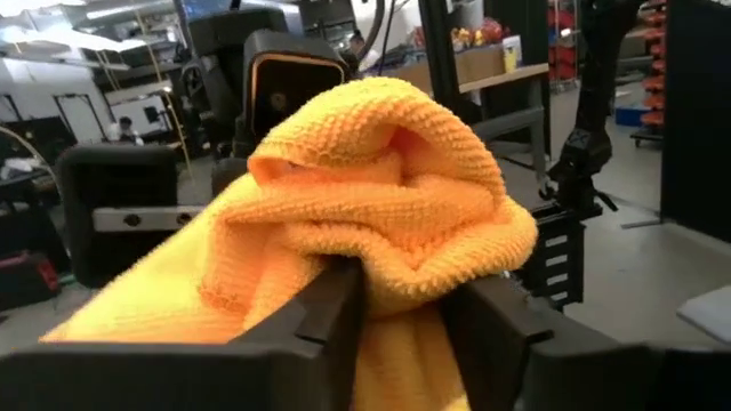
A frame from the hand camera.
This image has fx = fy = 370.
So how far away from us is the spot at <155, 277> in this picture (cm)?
Somewhere near 10.4 cm.
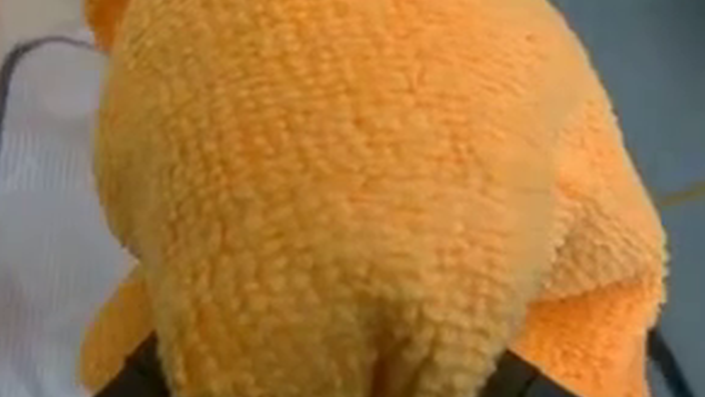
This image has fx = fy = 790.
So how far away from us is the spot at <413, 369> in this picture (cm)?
Somewhere near 7.1 cm.
